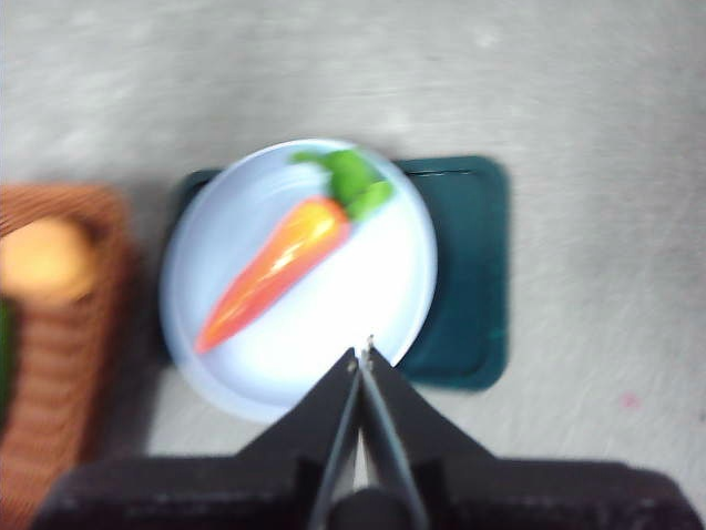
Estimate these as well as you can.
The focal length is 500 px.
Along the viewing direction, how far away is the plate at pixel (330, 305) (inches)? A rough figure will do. about 14 inches
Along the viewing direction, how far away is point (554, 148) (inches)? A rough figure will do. about 13 inches
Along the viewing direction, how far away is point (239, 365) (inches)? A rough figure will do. about 14 inches
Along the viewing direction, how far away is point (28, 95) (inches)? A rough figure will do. about 20 inches
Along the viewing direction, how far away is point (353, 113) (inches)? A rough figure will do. about 15 inches
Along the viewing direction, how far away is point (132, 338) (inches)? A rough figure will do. about 16 inches
